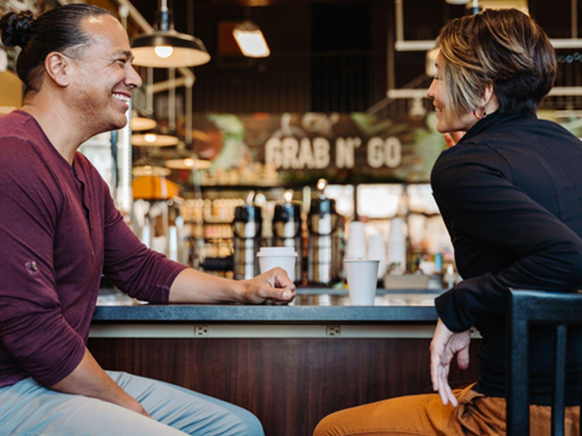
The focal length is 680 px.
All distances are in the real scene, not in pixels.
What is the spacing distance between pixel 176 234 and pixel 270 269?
230cm

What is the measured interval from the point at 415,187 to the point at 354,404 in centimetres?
712

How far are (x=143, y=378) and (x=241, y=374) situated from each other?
13.0 inches

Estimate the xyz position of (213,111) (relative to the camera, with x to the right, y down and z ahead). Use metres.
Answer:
(-1.31, -1.80, 11.54)

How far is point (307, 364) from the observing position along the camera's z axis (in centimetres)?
203

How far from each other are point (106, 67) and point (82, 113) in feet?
0.44

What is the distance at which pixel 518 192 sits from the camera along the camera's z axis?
123cm

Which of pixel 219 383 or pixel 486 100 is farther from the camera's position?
pixel 219 383

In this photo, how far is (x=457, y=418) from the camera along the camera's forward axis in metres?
1.32

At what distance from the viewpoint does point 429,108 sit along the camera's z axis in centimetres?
994

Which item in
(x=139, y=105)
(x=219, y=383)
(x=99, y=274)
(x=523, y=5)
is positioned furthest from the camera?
(x=523, y=5)

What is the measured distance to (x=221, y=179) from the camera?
9112 mm

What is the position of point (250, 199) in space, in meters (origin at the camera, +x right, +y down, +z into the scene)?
(-0.19, -0.09, 3.28)

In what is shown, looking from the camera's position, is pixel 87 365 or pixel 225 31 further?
pixel 225 31

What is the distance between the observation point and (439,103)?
157cm

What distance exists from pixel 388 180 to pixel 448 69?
7553 mm

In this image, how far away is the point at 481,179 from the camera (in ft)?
4.14

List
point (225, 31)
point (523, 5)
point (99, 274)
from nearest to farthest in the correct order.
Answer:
point (99, 274)
point (523, 5)
point (225, 31)

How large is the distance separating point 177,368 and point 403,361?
2.22 feet

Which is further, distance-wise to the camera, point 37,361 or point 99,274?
point 99,274

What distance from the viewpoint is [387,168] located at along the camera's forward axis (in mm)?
9008

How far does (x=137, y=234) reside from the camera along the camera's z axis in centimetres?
439

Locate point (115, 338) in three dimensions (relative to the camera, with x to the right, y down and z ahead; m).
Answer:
(-0.52, 0.36, 2.04)
